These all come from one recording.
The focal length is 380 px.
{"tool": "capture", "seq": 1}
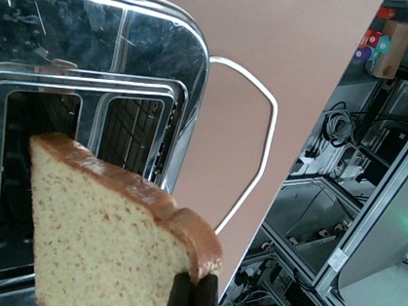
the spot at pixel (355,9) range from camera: 56.5 cm
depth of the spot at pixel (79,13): 18.8 cm
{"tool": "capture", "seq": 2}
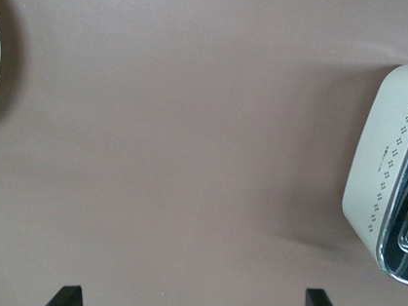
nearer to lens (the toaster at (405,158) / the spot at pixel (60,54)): the toaster at (405,158)
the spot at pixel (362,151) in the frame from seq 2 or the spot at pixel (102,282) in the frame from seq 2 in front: the spot at pixel (362,151) in the frame from seq 2
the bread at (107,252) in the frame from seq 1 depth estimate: 18.8 cm
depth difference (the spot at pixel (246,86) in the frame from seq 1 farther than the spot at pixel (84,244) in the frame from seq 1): 33.5 cm
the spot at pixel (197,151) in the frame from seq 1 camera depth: 55.9 cm
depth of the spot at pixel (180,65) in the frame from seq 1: 23.5 cm
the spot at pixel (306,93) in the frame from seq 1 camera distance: 61.6 cm
